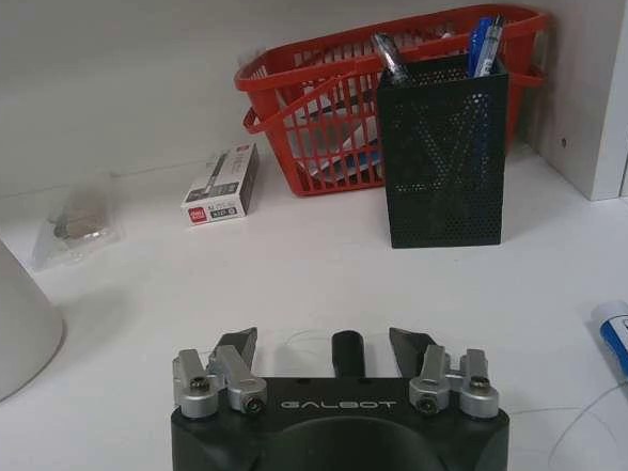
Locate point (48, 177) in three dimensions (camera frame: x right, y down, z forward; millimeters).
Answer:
(-377, -82, 583)

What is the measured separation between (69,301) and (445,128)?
11.96 inches

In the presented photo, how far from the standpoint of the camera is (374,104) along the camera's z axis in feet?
1.084

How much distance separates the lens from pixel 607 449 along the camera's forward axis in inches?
6.31

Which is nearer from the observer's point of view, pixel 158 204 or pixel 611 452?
pixel 611 452

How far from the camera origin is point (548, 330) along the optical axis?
21.3 cm

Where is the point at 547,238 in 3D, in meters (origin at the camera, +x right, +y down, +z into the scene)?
(0.153, 0.002, 0.276)

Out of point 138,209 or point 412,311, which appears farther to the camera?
point 138,209

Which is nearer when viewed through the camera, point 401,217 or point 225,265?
point 401,217

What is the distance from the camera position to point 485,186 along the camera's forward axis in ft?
0.862

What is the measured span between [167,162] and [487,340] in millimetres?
474

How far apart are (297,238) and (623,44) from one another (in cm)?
24.1

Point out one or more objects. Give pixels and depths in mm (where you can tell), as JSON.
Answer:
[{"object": "short black stub", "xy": [346, 354], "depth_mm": 206}, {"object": "black pen", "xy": [388, 56], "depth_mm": 290}, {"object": "black mesh holder", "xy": [443, 153]}, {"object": "blue pen", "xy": [476, 48], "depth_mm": 267}]

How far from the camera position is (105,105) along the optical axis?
524 millimetres

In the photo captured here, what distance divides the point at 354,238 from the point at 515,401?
165 mm

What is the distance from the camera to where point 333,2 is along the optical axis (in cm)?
45.3

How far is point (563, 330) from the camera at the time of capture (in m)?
0.211

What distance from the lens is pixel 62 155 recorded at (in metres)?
0.564
